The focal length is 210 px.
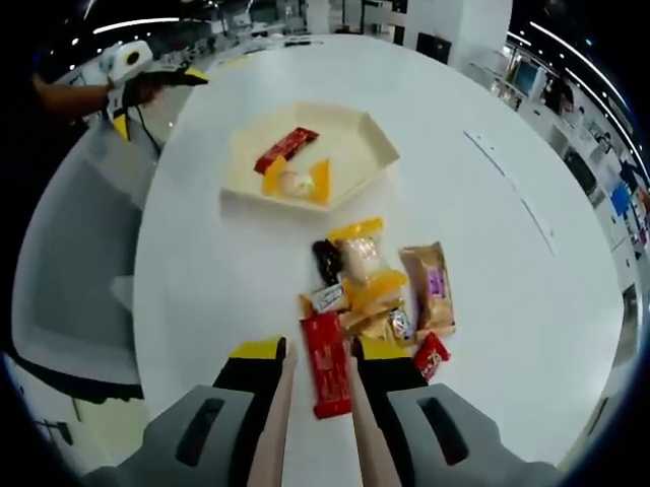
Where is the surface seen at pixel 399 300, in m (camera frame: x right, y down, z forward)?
(0.065, 0.046, 0.167)

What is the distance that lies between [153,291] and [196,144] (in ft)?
0.86

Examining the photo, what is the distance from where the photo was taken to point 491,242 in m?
0.20

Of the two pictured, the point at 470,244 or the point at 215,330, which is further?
the point at 470,244

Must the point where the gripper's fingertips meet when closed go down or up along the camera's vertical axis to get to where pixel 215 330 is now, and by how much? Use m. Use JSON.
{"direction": "down", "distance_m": 0.021}

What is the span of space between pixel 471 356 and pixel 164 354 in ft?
0.98

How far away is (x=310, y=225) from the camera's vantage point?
0.21 meters

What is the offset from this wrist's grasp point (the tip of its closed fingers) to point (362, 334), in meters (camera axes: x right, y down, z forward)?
(0.019, 0.012, 0.023)

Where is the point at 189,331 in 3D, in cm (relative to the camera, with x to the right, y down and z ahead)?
(-12.5, 8.1, 16.4)

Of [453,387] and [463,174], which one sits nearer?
[453,387]

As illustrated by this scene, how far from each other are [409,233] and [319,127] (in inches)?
8.17

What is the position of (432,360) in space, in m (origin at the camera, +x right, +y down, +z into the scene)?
(0.088, 0.092, 0.138)

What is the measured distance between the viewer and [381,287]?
166 millimetres

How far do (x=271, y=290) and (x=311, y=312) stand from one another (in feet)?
0.14

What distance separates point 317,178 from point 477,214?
0.21m

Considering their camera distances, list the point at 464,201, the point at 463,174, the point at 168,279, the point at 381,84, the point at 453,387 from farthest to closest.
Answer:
the point at 381,84
the point at 463,174
the point at 464,201
the point at 168,279
the point at 453,387

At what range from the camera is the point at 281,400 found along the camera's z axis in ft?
0.20

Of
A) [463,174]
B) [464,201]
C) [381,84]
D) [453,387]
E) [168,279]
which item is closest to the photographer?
[453,387]

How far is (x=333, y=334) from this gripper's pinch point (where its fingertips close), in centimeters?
2.8

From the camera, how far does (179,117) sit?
15.00 inches

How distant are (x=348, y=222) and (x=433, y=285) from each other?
102 millimetres

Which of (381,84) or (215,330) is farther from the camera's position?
(381,84)

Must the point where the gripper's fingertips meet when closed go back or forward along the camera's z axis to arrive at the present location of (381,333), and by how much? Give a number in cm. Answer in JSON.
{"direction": "forward", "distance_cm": 2.3}

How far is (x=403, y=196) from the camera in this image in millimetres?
232

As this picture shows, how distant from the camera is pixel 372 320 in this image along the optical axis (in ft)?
0.51

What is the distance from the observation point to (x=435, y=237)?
0.21 m

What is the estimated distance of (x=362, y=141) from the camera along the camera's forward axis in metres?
0.27
